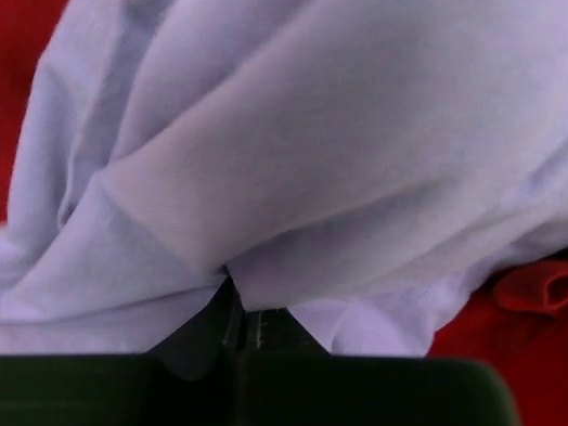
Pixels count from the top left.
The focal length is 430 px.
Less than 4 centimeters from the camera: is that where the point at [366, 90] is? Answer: No
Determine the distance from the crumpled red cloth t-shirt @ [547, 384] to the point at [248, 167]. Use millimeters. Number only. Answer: 131
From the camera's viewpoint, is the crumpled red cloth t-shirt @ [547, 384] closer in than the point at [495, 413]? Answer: No
